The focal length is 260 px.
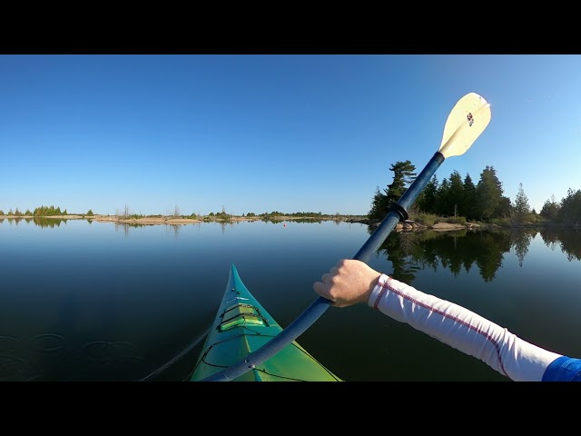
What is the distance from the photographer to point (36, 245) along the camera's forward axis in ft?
68.7

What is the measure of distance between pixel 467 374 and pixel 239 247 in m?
17.4

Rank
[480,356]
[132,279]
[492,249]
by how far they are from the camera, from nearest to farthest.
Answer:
[480,356] < [132,279] < [492,249]

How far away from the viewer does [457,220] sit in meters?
37.6

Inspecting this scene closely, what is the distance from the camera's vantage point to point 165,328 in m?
6.61

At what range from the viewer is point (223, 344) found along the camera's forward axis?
12.8 feet

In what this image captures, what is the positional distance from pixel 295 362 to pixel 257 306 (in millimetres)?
2762

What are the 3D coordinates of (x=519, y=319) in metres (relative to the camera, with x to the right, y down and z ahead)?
(6.09, 2.69, 6.98)

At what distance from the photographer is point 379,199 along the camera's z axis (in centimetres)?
4309

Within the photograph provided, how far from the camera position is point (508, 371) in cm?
72

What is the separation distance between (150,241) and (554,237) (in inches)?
1517

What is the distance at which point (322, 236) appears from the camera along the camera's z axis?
27359 mm

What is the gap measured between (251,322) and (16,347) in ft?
16.8

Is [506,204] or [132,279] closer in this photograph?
[132,279]

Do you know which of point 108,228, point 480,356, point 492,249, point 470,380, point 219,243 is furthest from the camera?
point 108,228

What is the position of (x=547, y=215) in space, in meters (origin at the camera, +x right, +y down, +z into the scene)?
(40.82, -0.36, 41.66)

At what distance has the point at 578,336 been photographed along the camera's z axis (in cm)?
594

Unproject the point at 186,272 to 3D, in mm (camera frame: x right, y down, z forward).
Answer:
(-4987, 2592, 12602)

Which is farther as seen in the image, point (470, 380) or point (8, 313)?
point (8, 313)

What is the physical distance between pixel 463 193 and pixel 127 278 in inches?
1739

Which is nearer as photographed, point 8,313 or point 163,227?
point 8,313

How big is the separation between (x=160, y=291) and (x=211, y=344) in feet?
21.9

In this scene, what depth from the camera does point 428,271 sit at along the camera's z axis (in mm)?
11648
